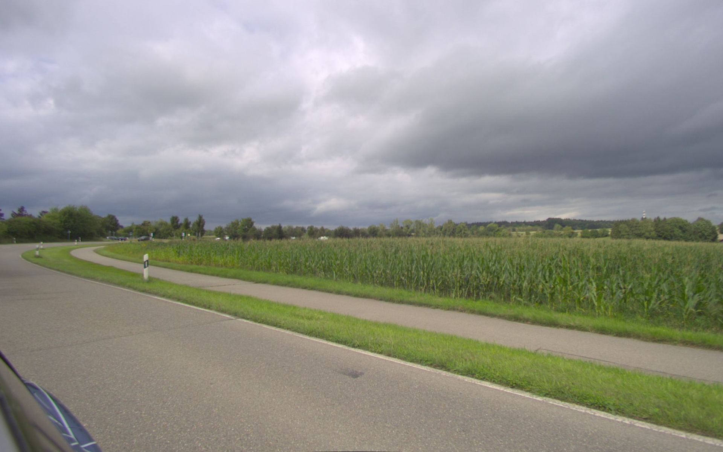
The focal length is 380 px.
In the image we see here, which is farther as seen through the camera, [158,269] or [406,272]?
[158,269]

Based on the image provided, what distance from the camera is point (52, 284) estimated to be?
515 inches

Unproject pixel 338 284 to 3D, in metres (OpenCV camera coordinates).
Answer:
(-0.68, 2.27, 14.64)

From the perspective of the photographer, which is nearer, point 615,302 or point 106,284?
point 615,302

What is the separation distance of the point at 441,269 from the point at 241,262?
14.4 m

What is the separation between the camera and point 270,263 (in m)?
19.0

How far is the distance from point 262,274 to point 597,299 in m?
13.6

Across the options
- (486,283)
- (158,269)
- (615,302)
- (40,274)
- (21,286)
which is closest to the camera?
(615,302)

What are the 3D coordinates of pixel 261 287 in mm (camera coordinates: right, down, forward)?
(-3904, 2512, 15553)

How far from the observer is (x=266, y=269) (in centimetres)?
1908

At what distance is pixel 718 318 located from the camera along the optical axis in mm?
9615

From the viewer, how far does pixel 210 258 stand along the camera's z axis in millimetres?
26061

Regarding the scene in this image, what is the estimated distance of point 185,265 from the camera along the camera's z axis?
25610 millimetres

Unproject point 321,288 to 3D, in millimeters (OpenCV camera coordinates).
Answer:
(-1280, 2311, 14082)

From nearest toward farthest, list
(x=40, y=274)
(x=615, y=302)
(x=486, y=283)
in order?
(x=615, y=302)
(x=486, y=283)
(x=40, y=274)

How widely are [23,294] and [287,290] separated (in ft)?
25.8

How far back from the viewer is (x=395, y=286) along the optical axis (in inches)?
573

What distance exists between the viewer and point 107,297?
9.95 meters

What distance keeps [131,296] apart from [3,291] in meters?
4.56

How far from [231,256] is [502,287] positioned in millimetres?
17356

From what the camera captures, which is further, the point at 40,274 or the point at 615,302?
the point at 40,274

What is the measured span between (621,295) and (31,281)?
20494mm

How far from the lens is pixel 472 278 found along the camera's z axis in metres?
11.8
